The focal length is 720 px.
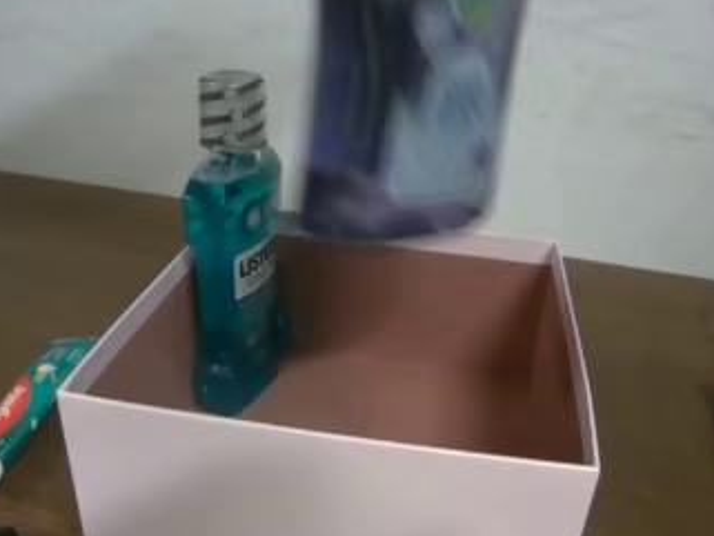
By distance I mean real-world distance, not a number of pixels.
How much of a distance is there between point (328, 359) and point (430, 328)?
68mm

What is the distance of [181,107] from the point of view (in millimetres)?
654

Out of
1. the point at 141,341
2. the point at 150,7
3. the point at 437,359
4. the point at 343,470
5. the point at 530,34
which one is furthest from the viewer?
the point at 150,7

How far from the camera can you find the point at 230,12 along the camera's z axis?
606mm

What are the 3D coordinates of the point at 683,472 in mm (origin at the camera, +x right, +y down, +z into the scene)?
(173, 108, 371)

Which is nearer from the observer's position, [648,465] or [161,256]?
[648,465]

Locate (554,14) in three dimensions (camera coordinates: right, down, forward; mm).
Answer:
(148, -188, 540)

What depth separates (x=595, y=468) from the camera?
0.232 meters

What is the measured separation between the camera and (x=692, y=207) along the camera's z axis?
57.1cm

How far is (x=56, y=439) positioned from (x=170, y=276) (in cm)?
11.2

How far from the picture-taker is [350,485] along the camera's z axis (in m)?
0.249

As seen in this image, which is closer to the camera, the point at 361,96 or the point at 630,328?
the point at 361,96

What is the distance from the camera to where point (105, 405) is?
251 millimetres

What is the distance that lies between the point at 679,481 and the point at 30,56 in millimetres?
635

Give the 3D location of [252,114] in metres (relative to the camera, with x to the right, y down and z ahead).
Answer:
(-0.048, -0.071, 0.341)

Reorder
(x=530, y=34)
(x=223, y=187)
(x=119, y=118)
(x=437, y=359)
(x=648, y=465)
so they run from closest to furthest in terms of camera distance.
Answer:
(x=223, y=187) < (x=648, y=465) < (x=437, y=359) < (x=530, y=34) < (x=119, y=118)

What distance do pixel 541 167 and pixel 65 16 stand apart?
43.2cm

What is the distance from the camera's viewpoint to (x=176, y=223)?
0.632 metres

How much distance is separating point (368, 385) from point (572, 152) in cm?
27.8

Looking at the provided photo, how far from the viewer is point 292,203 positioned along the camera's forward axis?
66.4cm

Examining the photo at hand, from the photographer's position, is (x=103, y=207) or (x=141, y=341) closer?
(x=141, y=341)

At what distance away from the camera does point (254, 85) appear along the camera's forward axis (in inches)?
13.35

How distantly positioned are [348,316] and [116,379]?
0.167 metres
